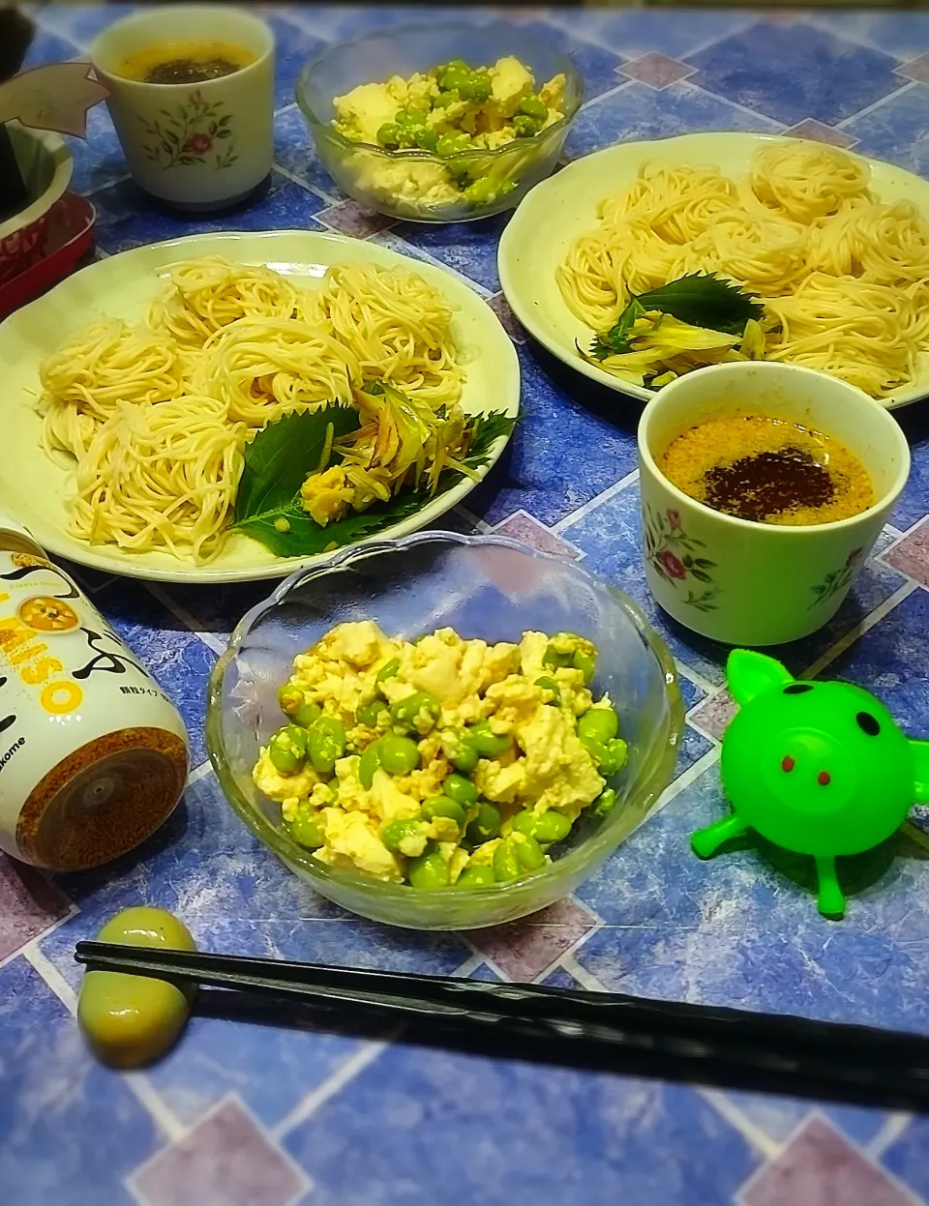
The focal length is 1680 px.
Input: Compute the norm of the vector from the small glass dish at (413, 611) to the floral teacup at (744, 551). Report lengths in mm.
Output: 105
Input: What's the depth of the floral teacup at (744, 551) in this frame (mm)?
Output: 480
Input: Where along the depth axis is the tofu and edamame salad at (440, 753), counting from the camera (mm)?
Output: 454
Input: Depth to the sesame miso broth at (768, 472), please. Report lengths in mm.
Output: 513
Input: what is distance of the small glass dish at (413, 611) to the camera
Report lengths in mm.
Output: 518
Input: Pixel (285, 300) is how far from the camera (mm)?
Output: 616
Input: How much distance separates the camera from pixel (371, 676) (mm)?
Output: 475
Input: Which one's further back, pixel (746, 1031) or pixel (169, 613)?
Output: pixel (169, 613)
